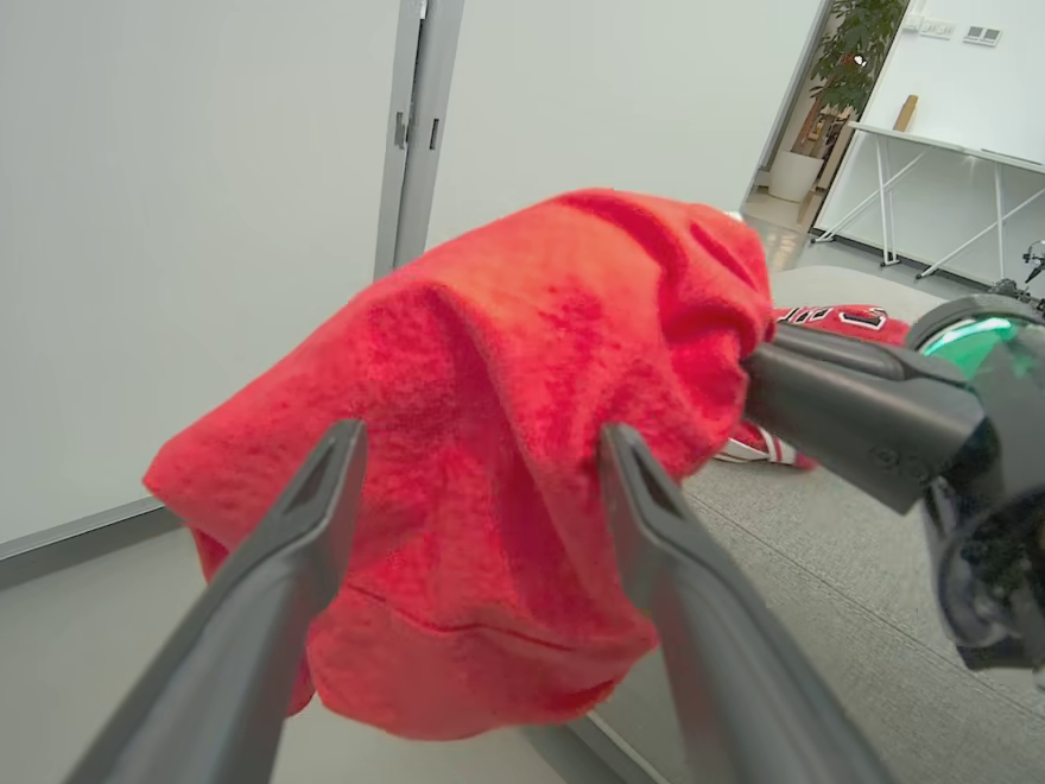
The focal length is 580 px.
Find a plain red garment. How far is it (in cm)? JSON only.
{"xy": [575, 322], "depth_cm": 11.5}
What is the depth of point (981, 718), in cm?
31.0
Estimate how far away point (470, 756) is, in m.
0.548
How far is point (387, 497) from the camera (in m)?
0.126
